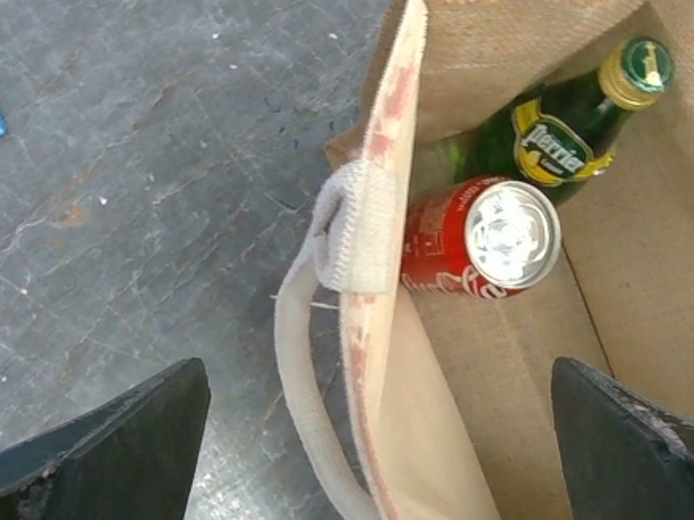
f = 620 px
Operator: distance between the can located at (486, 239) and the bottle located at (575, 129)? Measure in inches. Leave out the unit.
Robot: 2.7
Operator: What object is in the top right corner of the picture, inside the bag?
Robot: A green Perrier bottle
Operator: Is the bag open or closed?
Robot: The bag is open, so its inside can be seen.
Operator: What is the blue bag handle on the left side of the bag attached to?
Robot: The handle is white, not blue; it's attached to the bag's rim
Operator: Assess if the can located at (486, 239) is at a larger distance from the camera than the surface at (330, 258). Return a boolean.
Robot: True
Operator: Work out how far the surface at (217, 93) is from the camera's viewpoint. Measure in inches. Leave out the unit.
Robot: 16.6
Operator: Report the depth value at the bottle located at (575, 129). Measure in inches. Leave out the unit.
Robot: 11.6
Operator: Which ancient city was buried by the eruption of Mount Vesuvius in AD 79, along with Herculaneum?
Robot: Pompeii
